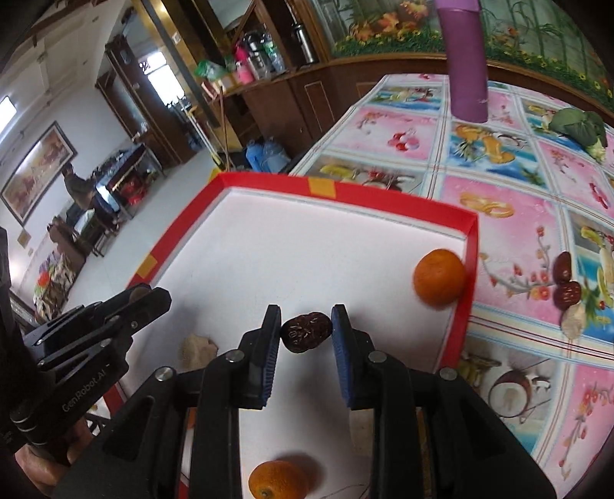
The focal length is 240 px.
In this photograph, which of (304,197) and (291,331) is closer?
(291,331)

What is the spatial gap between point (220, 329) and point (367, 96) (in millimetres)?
439

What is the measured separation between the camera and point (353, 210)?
19.1 centimetres

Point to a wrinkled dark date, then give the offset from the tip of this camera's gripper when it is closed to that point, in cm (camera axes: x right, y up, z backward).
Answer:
(306, 332), offset (0.0, -0.4, 1.4)

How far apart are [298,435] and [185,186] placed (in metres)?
2.881

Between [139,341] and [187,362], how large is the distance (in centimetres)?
9.4

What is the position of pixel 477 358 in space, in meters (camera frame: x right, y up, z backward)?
(0.104, -0.063, -0.102)

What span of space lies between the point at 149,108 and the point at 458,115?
12.132 feet

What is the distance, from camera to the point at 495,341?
0.335 ft

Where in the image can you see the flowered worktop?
(510, 200)

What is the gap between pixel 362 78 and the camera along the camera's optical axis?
99.0 cm

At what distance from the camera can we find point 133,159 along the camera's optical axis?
8.388ft

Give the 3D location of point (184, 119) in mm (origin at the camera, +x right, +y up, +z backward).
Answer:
(-1903, 2132, -2965)

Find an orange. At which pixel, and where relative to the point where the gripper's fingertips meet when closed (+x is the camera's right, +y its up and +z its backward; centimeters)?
(439, 277), offset (7.1, 2.3, 1.8)

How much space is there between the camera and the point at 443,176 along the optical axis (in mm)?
195

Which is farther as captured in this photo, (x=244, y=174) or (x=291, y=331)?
(x=244, y=174)

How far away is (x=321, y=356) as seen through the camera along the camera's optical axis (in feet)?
0.434

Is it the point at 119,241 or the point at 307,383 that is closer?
the point at 307,383

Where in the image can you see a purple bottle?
[464, 58]

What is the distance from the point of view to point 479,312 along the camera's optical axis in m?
0.117

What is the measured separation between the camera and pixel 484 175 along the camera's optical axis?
7.00 inches
